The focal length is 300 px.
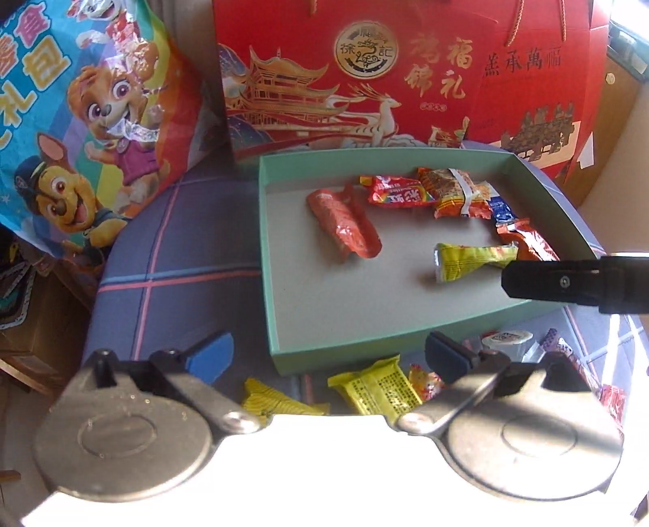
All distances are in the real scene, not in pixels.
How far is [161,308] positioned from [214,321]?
6.2 centimetres

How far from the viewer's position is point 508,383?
76 mm

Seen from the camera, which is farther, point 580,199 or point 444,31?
point 580,199

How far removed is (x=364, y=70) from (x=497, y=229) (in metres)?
0.245

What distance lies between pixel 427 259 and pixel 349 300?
102 mm

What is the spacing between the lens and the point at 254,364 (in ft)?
0.791

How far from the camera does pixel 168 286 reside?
28.5 centimetres

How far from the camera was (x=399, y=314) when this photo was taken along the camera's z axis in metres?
0.272

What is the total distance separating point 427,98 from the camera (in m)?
0.319

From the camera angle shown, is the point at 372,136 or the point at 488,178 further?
the point at 488,178

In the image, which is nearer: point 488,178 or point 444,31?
point 444,31

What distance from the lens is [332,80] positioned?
0.293 meters

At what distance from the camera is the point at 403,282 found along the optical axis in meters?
0.295

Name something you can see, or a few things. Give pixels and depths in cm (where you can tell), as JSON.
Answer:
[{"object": "yellow pack", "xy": [471, 262], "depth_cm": 27.9}, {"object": "small white cup", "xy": [507, 339], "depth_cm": 23.2}, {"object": "orange-white pack", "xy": [458, 195], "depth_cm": 32.4}, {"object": "red candy pack", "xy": [396, 193], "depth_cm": 34.2}, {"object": "orange tube pack", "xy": [343, 223], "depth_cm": 31.6}, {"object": "blue cartoon bag", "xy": [81, 122]}]

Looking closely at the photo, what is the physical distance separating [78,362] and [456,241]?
0.831m

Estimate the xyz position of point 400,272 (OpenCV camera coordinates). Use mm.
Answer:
(75, 12, 302)

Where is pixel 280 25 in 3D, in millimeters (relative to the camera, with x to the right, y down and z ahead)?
(-47, -237, 233)

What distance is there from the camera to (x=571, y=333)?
0.258m
